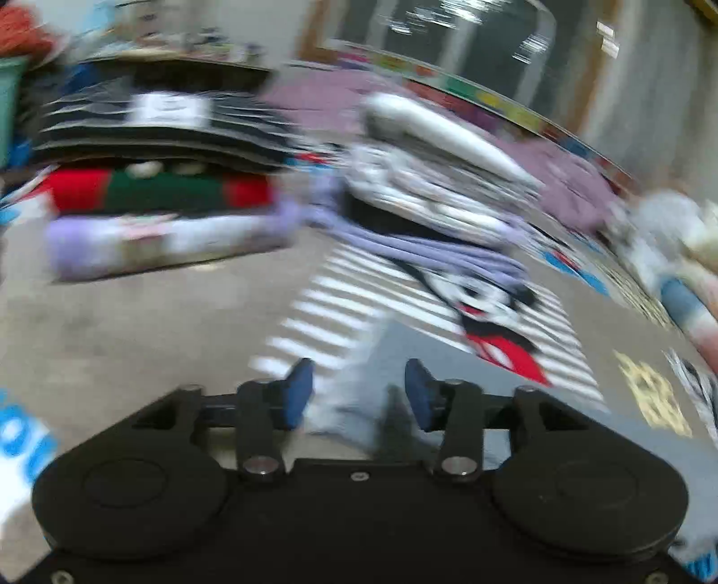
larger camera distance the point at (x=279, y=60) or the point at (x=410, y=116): point at (x=279, y=60)
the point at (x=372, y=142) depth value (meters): 0.318
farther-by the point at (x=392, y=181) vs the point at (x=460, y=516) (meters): 0.295
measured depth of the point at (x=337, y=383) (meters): 0.192
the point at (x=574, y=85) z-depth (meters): 1.270
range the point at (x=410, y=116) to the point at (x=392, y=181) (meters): 0.074
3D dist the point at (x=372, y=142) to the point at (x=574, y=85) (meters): 1.764
